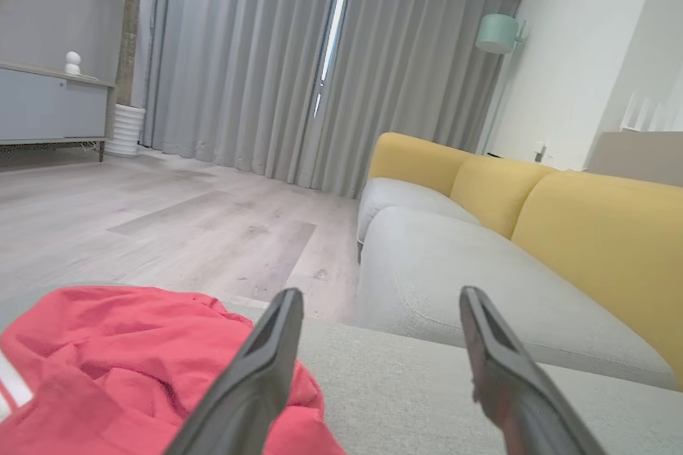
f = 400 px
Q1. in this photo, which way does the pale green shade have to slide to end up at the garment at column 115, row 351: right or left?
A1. Left.

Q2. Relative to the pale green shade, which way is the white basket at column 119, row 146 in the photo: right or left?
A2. Left.

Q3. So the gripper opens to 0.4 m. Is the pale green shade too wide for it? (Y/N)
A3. N.

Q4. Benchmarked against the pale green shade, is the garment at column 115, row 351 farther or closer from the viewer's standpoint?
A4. Closer.

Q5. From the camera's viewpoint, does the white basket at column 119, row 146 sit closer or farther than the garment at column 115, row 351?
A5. Farther.

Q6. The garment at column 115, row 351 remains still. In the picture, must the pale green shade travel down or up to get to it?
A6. Down.

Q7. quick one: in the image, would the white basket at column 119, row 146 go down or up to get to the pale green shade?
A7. Up.

